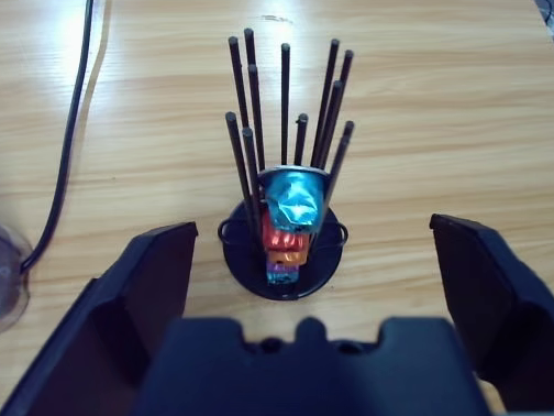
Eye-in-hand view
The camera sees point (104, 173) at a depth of 13.1 in.
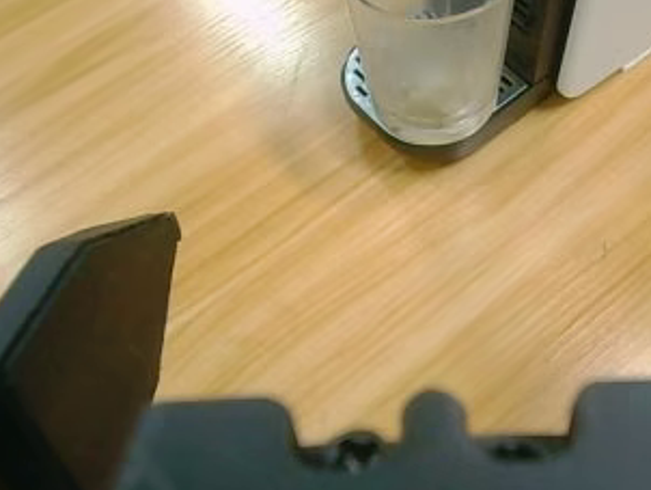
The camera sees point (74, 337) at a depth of 3.6 in.
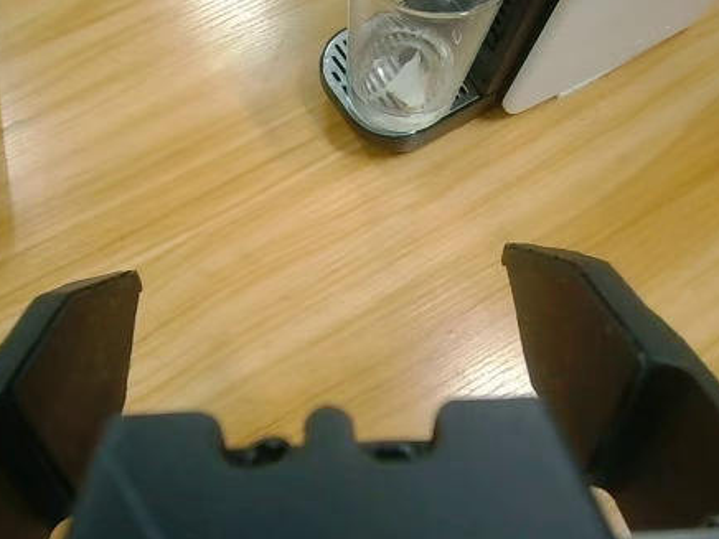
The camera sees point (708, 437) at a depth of 2.8 in.
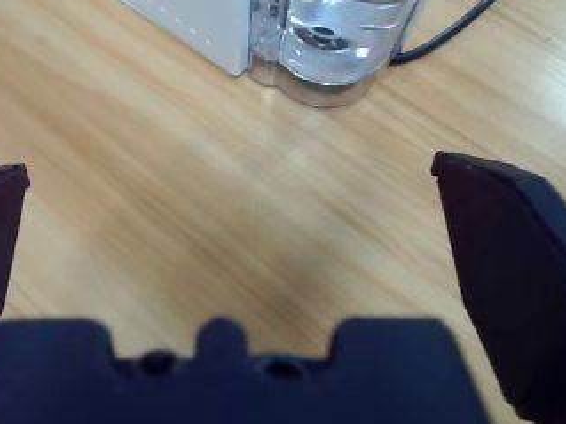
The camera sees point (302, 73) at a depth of 11.4 in.
